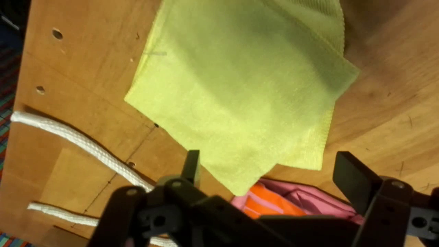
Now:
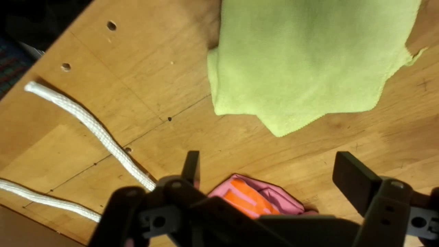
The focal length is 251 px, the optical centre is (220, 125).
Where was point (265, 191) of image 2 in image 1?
[293, 194]
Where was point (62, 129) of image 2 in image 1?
[67, 152]
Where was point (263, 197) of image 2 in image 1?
[291, 202]
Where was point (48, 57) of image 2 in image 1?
[22, 83]
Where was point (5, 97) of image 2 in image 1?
[10, 130]
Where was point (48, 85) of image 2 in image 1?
[35, 112]
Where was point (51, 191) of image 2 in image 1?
[86, 211]
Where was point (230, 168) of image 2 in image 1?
hidden
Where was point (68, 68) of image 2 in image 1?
[43, 90]
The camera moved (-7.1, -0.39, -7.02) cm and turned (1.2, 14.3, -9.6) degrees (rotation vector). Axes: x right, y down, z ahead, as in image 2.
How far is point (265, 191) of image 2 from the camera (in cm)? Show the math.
Same point in image 1: (293, 194)
Lens distortion: small
Without the rotation = (293, 194) rotated by (-1.2, -14.3, 9.6) degrees = (216, 203)
Shift in x = 216 - 265 = -49 px
Pixels from centre = 216 - 220 = -4 px
Depth = (focal length * move right - pixels from centre * move ahead) / shift = (251 * (-7.1) - (-4) * (-7.02)) / (-49) = (-1782.1 - 28.08) / (-49) = -1810.18 / (-49) = 36.9 cm
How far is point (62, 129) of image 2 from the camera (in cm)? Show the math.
Same point in image 1: (67, 152)
Lens distortion: small
Without the rotation = (67, 152) rotated by (-1.2, -14.3, 9.6) degrees = (-41, 126)
Shift in x = -41 - 62 = -103 px
Pixels from centre = -41 - 220 = -261 px
Depth = (focal length * move right - pixels from centre * move ahead) / shift = (251 * (-7.1) - (-261) * (-7.02)) / (-103) = (-1782.1 - 1832.22) / (-103) = -3614.32 / (-103) = 35.1 cm
